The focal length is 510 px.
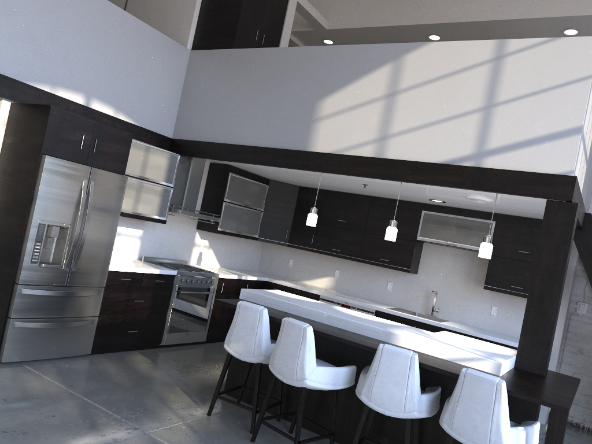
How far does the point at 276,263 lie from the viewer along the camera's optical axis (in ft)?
26.2

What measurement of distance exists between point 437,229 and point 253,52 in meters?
3.06

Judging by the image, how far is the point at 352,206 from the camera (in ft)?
23.2

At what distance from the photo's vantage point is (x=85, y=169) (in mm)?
4537

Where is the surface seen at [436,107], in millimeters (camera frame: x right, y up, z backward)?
(1246, 1081, -4537)

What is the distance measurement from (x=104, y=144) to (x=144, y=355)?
2189mm

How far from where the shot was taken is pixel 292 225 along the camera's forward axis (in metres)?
7.54

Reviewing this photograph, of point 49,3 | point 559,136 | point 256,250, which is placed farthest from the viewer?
point 256,250

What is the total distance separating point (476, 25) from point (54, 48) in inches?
194

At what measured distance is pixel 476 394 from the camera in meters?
3.03

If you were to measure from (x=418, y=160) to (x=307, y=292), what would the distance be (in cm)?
290

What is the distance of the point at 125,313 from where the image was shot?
5220mm

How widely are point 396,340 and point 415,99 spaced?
218 cm

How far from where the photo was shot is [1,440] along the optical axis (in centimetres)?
300

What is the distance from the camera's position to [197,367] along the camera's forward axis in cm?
528

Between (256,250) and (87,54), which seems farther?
(256,250)

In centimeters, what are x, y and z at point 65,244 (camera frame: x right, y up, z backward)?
(-203, -13, -450)

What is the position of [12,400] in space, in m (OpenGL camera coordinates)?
(-1.98, -1.19, -3.57)

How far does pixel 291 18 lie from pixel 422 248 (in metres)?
3.50

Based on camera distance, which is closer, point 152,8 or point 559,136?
point 559,136

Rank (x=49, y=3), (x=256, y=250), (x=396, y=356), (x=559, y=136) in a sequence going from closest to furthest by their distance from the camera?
(x=396, y=356) → (x=559, y=136) → (x=49, y=3) → (x=256, y=250)

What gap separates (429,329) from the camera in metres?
5.98
